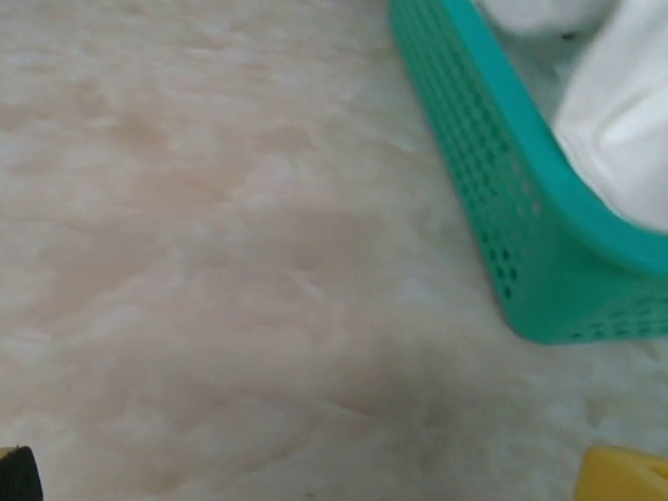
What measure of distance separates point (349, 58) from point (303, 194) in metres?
0.140

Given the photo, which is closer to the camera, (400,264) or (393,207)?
(400,264)

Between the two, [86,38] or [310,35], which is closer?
[86,38]

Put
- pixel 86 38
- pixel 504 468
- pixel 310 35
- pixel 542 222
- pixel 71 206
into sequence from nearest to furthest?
1. pixel 542 222
2. pixel 504 468
3. pixel 71 206
4. pixel 86 38
5. pixel 310 35

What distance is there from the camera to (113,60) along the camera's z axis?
0.350m

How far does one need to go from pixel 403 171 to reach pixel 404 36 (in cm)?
10.3

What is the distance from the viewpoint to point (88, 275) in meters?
0.242

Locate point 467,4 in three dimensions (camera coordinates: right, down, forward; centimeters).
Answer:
(5.3, -9.8, 22.4)

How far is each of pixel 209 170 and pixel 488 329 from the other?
0.166 m

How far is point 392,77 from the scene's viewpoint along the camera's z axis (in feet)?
1.232

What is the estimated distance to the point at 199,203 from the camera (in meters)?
0.279

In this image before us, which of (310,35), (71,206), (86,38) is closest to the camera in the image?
(71,206)

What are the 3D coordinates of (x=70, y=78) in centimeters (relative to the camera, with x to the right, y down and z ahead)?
(-16.4, -10.7, 33.3)

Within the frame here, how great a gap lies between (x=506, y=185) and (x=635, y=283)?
2.46 inches

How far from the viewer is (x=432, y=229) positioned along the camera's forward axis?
28.8 centimetres

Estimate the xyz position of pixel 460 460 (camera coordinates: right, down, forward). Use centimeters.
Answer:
(4.9, 8.1, 21.0)

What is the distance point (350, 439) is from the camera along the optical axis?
21.0 centimetres

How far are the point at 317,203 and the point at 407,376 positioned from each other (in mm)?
106

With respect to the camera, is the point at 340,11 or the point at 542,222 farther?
the point at 340,11

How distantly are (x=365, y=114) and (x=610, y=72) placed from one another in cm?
19.2

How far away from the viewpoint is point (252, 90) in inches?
13.64

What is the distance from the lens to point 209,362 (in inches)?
8.75

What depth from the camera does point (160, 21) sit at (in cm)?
38.7
